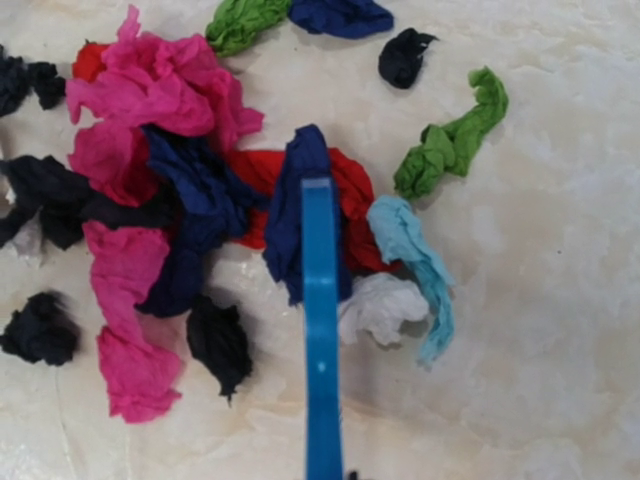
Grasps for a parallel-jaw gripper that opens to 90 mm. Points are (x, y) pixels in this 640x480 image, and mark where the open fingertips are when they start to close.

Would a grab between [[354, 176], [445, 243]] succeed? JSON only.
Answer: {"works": false, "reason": "slips"}

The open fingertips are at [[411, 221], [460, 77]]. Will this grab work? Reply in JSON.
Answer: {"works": false, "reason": "blocked"}

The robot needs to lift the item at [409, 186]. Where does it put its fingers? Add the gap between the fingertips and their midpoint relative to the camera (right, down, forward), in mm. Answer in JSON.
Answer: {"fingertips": [[391, 142], [477, 200]], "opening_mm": 52, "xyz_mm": [59, -35, 249]}

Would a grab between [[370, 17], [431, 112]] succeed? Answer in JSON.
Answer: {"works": false, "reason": "blocked"}

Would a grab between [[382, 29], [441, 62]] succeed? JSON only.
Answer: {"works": true}

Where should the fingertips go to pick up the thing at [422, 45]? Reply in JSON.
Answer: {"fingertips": [[370, 46], [433, 71]]}

